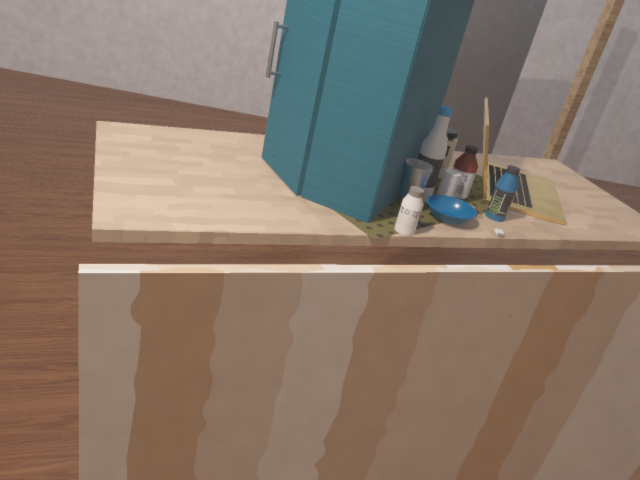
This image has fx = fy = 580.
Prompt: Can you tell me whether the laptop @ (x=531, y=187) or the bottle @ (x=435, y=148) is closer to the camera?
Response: bottle

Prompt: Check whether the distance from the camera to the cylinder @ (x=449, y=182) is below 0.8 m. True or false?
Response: False

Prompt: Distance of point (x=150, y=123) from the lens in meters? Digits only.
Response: 4.02

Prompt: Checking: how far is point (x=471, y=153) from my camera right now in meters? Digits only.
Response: 1.41

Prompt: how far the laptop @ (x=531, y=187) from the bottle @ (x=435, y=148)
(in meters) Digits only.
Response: 0.44

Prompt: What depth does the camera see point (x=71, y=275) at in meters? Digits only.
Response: 2.37

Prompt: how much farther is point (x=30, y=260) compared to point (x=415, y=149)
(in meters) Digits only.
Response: 0.98

